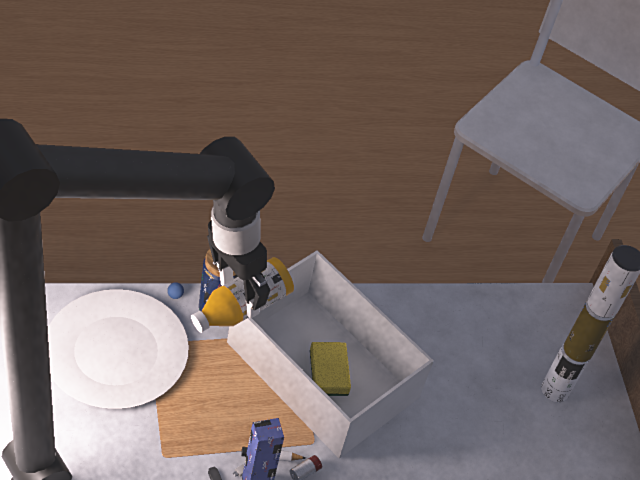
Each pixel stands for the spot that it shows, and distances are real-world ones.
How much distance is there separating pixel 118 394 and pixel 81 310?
18.8 centimetres

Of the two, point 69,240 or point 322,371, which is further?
point 69,240

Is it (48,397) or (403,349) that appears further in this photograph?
(403,349)

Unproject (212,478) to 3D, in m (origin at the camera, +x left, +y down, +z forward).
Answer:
(0.178, 0.394, 1.969)

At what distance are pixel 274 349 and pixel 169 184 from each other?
62.4 cm

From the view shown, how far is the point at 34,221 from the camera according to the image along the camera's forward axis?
1353 mm

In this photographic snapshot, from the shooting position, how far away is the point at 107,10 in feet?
13.061

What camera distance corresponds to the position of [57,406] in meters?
2.024

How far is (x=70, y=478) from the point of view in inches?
71.71

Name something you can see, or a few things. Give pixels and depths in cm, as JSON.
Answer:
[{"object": "bottle", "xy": [233, 298], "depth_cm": 178.5}, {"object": "can", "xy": [561, 377], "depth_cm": 211.6}]

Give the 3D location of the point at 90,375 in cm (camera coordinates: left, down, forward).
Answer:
(39.8, 23.5, 206.5)

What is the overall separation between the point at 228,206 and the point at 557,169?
1756mm

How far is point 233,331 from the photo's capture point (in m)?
2.113

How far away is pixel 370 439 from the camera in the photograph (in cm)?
207.1

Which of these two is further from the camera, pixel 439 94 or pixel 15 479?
pixel 439 94

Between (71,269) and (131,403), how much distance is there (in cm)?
131.9

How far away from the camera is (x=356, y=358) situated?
85.41 inches

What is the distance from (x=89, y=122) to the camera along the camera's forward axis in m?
3.643
